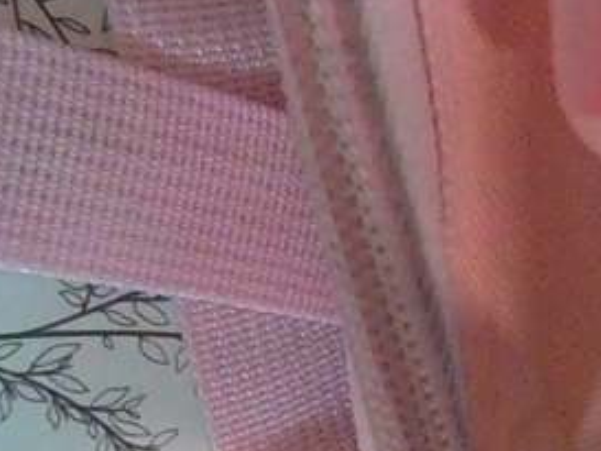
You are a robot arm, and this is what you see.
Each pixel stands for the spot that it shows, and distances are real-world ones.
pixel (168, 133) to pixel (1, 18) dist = 2.1 centimetres
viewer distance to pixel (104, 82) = 10.6 centimetres
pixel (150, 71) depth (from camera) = 10.8 centimetres
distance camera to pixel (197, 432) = 11.4 centimetres
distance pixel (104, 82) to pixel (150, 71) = 0.6 centimetres
